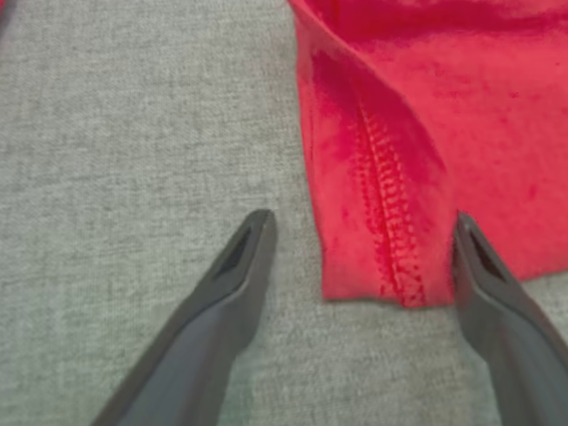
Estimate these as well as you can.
Give me the depth of the spot at (503, 28). (in m) Reply in plain English. The estimated depth of the spot at (503, 28) from the camera is 0.116 m.
What's the camera depth reading for the spot at (313, 54)? (in m) Reply in plain English. The range from the camera to the spot at (313, 54) is 0.118 m.
How much is the distance from the spot at (503, 28) to the spot at (332, 307)? (in m) Reply in plain English. Taking depth into account, the spot at (503, 28) and the spot at (332, 307) are 0.096 m apart.
Taking depth into account, what's the distance between the spot at (46, 41) and the spot at (455, 283)? (in m) Reply in plain English. The direct distance between the spot at (46, 41) and the spot at (455, 283) works out to 0.136 m.
What is the distance between the camera and the spot at (46, 41)? (in m) Reply in plain English. The spot at (46, 41) sits 0.136 m from the camera.
Guess how far the spot at (222, 417) is from the lens. (in m) Reply in plain English. In this image, the depth of the spot at (222, 417) is roughly 0.088 m.
how far away is the spot at (455, 283) from the camera in this shot
(in m) Reply in plain English. The photo places the spot at (455, 283) at a depth of 0.090 m.
How far from the camera would you say the spot at (332, 307) is? (in m) Reply in plain English. The range from the camera to the spot at (332, 307) is 0.095 m.
